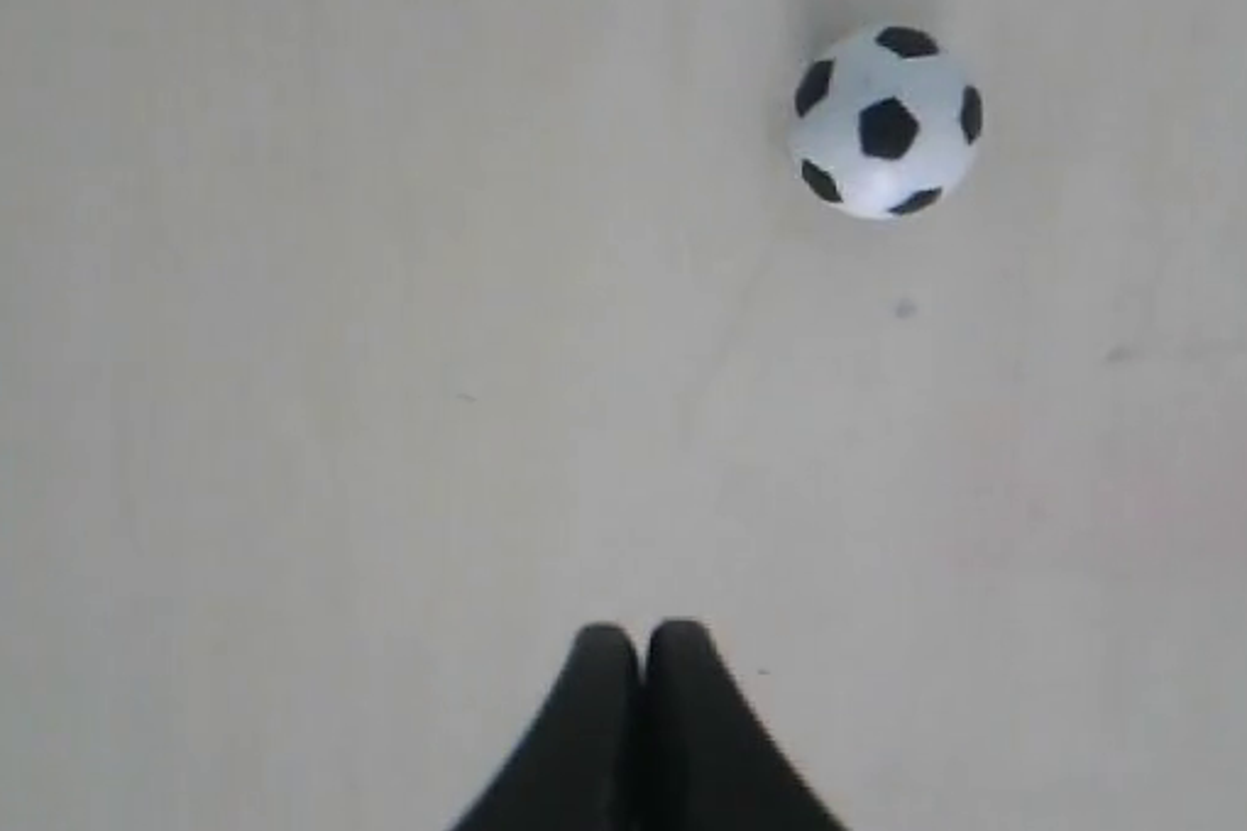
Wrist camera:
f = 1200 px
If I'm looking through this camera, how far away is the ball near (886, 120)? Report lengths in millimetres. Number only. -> 205
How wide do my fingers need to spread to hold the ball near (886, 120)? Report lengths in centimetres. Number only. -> 3.2
